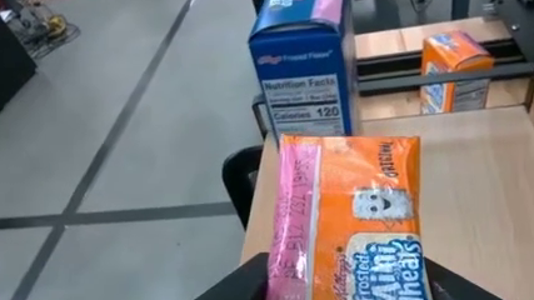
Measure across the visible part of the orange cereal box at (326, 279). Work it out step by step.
Actual size ≈ 3.4 cm
Edges: (269, 279), (427, 279)
Apparent size = 427 - 269 = 158 px
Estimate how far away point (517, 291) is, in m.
0.21
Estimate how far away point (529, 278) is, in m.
0.21
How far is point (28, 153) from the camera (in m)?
2.29
